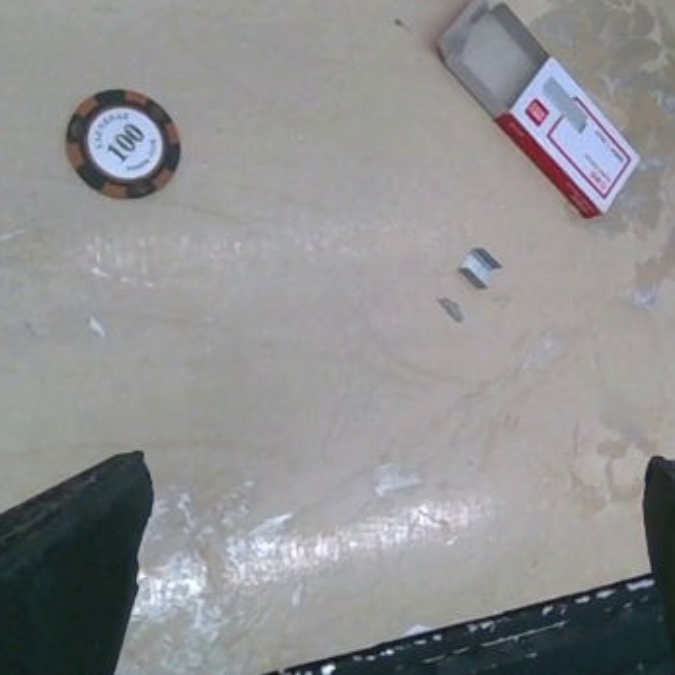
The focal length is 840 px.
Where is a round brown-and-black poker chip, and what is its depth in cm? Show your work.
Pixel: (121, 131)
Edge pixels: (67, 144), (180, 144)
Span in the image = 180 - 67 = 113 px
Real span: about 3.9 cm
Distance from the camera = focal length * real span / span in the image = 840 * 3.9 / 113 = 29.0 cm
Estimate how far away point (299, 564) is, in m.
0.341
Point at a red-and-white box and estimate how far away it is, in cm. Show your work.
Pixel: (541, 108)
Edge pixels: (458, 16), (617, 191)
Span in the image = sqrt((617 - 458)^2 + (191 - 16)^2) = 236 px
Real span: about 10.8 cm
Distance from the camera = focal length * real span / span in the image = 840 * 10.8 / 236 = 38.4 cm
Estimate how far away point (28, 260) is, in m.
0.294
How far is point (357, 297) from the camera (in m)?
0.353
